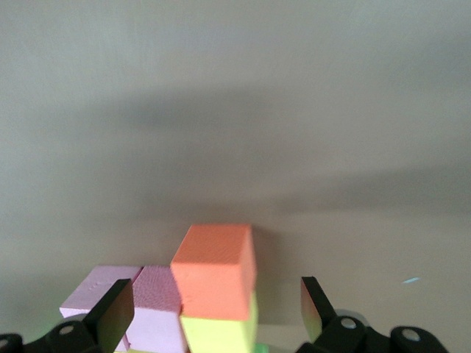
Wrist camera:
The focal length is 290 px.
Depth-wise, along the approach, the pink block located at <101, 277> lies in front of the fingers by 6.0 inches.
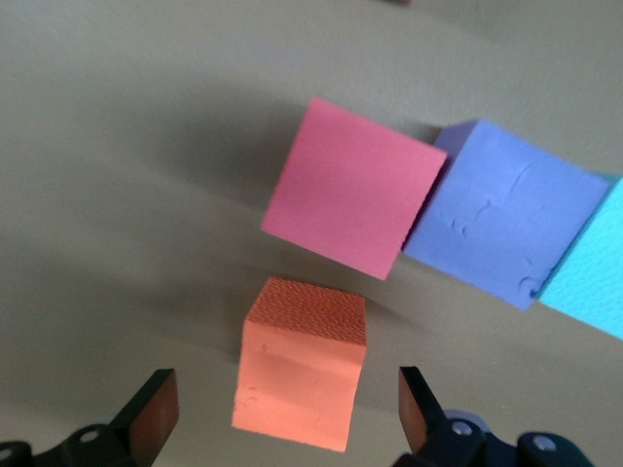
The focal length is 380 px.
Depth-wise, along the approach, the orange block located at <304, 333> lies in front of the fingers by 0.6 inches.
